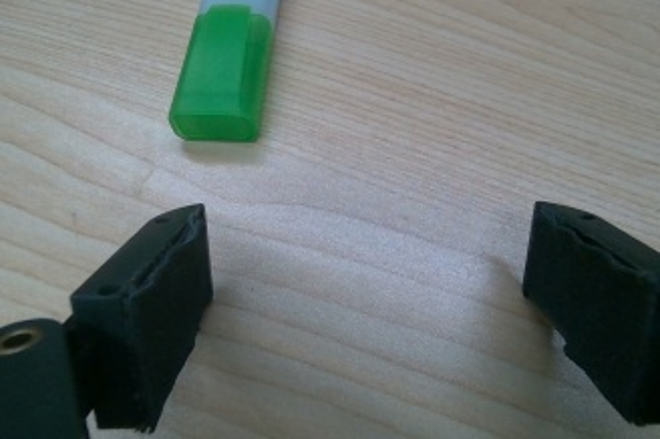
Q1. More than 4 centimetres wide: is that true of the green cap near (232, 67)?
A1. no

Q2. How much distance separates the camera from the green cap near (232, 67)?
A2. About 4.8 inches.

